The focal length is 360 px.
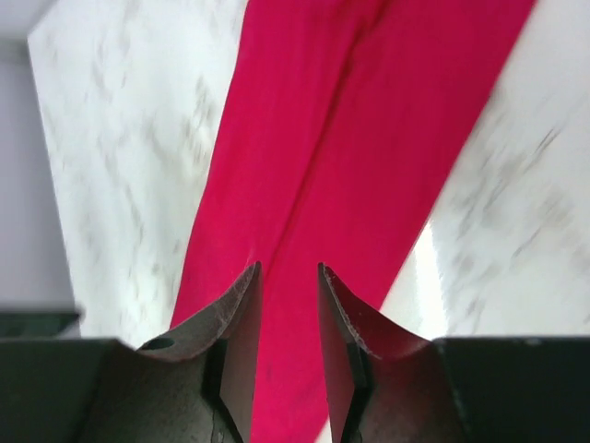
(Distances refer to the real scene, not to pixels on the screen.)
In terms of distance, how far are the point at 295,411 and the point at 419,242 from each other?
20.9cm

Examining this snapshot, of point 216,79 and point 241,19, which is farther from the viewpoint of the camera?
point 216,79

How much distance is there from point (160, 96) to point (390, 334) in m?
0.41

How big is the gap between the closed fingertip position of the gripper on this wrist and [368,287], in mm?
146

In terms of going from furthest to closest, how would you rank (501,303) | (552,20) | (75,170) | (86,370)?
(75,170), (501,303), (552,20), (86,370)

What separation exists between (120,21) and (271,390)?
470 millimetres

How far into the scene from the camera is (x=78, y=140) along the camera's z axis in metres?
0.55

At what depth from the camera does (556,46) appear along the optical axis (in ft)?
0.65

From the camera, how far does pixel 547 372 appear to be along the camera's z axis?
32mm

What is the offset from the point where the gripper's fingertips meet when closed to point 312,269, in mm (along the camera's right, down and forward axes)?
(18, 19, 160)

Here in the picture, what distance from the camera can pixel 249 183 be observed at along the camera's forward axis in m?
0.34

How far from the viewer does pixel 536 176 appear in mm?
209

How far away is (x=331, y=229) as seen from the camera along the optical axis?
0.956ft

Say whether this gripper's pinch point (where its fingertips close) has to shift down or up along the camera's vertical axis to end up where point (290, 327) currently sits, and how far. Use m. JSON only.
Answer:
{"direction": "down", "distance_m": 0.076}

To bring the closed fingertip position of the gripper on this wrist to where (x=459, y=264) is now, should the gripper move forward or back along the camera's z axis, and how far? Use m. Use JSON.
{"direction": "forward", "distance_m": 0.093}

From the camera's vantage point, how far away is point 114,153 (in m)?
0.49

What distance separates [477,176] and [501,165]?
15 mm

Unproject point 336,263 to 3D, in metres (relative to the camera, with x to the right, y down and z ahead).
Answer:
(0.035, 0.033, 0.293)

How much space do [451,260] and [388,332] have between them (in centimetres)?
18.6

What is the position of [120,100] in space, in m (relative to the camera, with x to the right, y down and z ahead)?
(-0.226, -0.160, 0.468)

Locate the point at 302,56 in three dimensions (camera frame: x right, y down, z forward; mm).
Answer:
(8, -131, 284)

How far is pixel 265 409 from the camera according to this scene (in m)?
0.37

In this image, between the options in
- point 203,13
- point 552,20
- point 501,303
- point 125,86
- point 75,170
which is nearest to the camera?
point 552,20

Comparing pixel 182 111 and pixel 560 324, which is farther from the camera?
pixel 182 111

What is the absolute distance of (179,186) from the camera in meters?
0.41

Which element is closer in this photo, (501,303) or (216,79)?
(501,303)
